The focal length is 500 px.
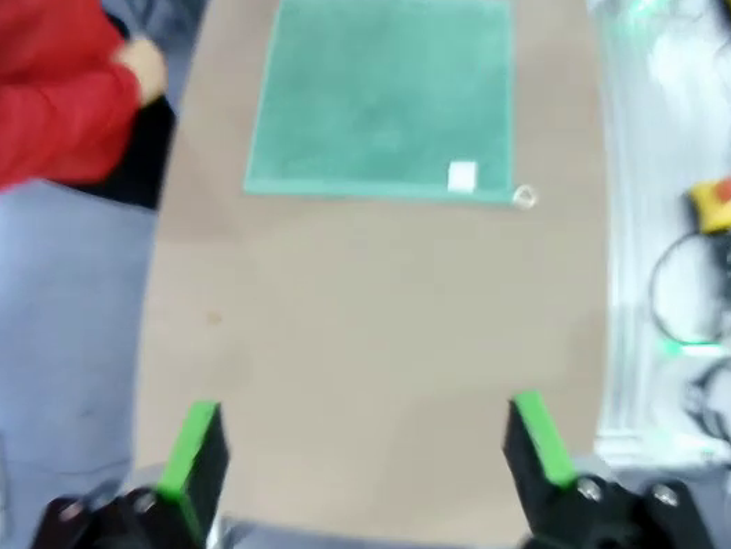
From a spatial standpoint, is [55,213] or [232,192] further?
[55,213]

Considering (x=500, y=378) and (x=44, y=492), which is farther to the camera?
(x=44, y=492)

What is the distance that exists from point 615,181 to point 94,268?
160.0cm

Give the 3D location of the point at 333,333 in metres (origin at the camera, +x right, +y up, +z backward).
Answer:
(-0.039, -0.072, -0.606)

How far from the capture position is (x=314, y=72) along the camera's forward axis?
2.153ft

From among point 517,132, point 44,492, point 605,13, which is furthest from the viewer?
point 44,492

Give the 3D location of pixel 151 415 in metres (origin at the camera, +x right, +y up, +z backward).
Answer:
(-0.285, -0.188, -0.609)

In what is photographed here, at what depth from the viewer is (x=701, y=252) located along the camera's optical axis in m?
0.72

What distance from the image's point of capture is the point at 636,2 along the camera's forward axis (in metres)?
0.78

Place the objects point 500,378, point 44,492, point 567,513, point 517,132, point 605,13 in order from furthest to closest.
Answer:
point 44,492 > point 605,13 > point 517,132 > point 500,378 > point 567,513

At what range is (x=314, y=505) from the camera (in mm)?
581

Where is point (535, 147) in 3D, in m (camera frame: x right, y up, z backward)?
(0.224, 0.167, -0.621)

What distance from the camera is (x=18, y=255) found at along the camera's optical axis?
1.61m

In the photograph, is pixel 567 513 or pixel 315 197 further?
pixel 315 197

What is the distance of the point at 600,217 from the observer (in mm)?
602

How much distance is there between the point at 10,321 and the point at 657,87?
6.993ft

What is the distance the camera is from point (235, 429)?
1.966 feet

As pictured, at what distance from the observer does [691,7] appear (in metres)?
0.74

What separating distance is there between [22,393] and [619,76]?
2.08 metres

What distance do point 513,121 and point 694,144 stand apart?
41.7 centimetres

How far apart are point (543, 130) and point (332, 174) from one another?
28.8cm

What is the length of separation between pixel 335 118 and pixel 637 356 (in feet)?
1.92

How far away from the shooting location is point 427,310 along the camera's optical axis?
1.976ft
